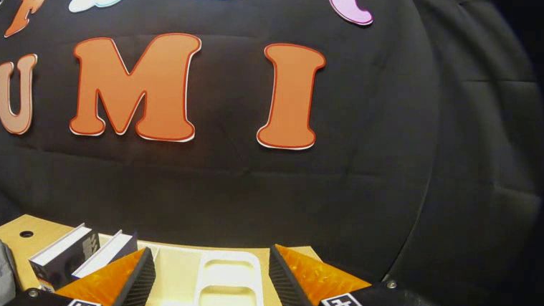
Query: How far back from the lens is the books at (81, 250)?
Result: It's 228 millimetres away.
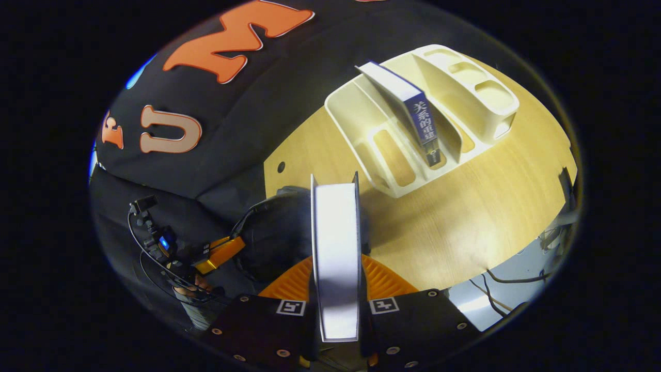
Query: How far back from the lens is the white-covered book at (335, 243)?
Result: It's 121 millimetres away.
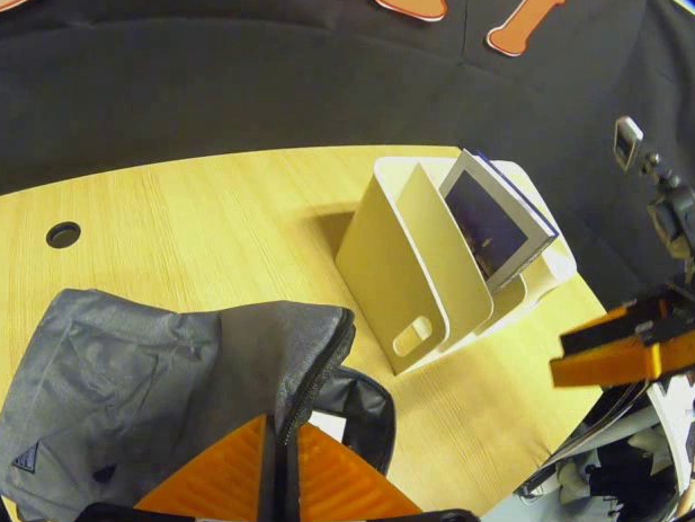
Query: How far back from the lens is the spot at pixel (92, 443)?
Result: It's 252 millimetres away.
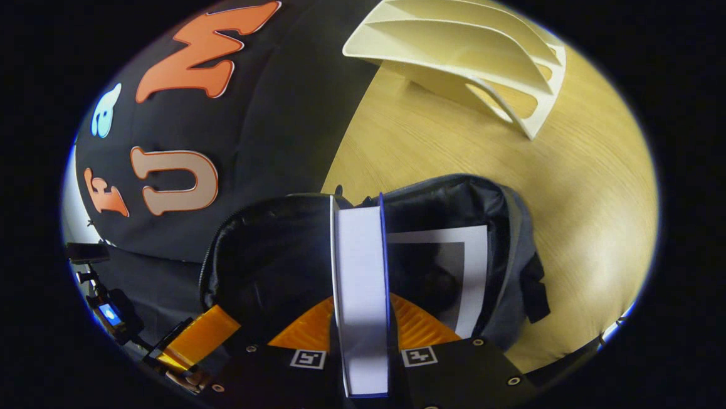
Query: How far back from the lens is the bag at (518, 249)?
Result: It's 150 millimetres away.
